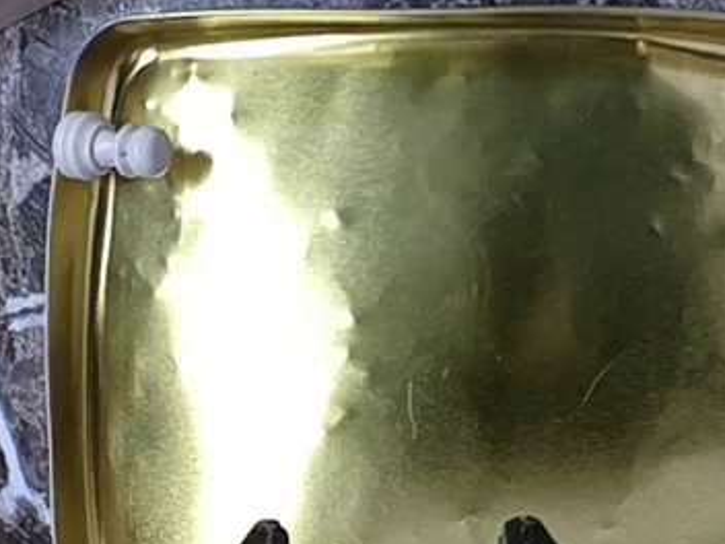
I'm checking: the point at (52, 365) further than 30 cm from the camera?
no
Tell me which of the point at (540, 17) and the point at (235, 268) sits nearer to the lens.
the point at (540, 17)
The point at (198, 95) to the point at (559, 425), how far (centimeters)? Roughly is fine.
Roughly 11 cm in a straight line.
